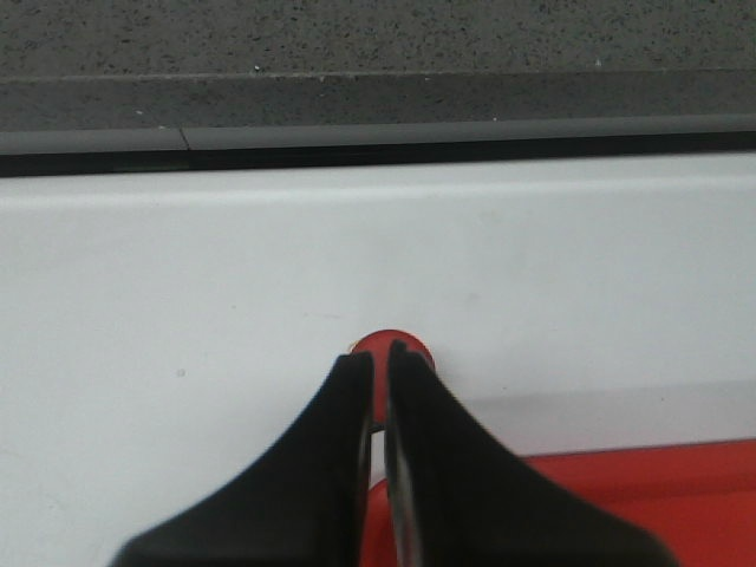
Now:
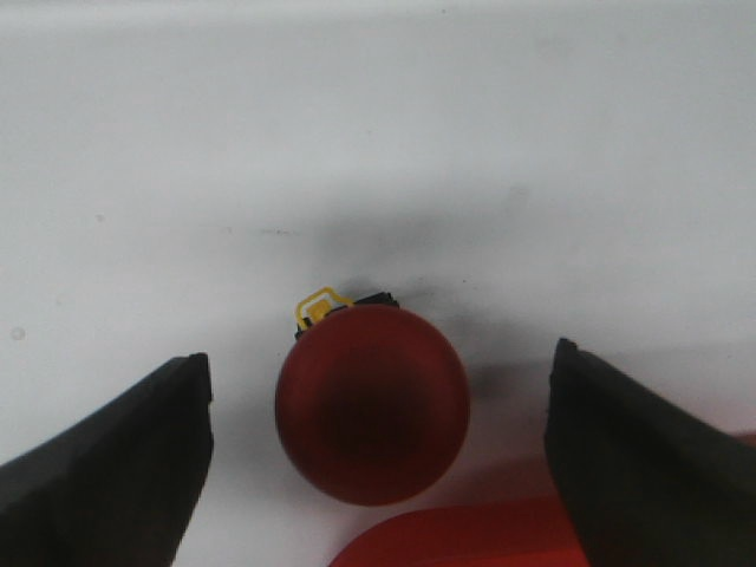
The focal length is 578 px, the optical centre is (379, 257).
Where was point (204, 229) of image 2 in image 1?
[290, 314]
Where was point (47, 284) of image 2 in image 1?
[200, 344]
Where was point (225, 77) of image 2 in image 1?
[305, 231]
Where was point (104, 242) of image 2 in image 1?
[233, 321]
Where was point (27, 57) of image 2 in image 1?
[198, 220]
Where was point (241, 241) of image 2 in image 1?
[311, 321]
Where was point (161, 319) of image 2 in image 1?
[263, 365]
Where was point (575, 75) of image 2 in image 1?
[502, 231]
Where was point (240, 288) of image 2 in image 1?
[309, 348]
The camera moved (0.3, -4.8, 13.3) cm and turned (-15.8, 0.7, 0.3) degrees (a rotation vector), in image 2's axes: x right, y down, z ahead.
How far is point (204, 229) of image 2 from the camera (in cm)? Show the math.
Match in image 1: (290, 314)
Lens distortion: small
With the camera's turn undone = (290, 314) rotated by (15.8, -0.7, -0.3) degrees = (282, 154)
Shift in x = 282 - 204 = 78 px
Pixels from centre = 282 - 379 = -97 px
Depth = (focal length * move right - pixels from centre * move ahead) / shift = (578 * 0.3 - (-97) * 13.3) / 78 = (173.4 - (-1290.1)) / 78 = 1463.5 / 78 = 18.8 cm
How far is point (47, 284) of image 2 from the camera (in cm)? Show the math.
Match in image 1: (200, 344)
Lens distortion: small
With the camera's turn undone = (200, 344) rotated by (15.8, -0.7, -0.3) degrees = (193, 185)
Shift in x = 193 - 47 = 146 px
Pixels from centre = 193 - 379 = -186 px
Depth = (focal length * move right - pixels from centre * move ahead) / shift = (578 * 0.3 - (-186) * 13.3) / 146 = (173.4 - (-2473.8)) / 146 = 2647.2 / 146 = 18.1 cm
